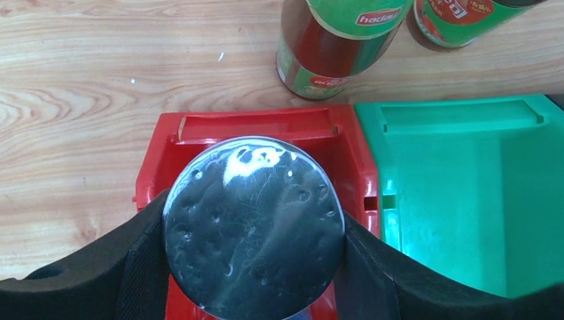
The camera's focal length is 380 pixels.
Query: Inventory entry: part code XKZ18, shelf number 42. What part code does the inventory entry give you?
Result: XKZ18
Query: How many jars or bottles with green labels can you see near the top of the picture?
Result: Two
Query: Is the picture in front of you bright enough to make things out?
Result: Yes, the scene is well lit and its objects are easy to make out.
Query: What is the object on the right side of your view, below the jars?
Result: A green plastic bin
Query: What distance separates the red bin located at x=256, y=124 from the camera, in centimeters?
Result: 22.8 centimetres.
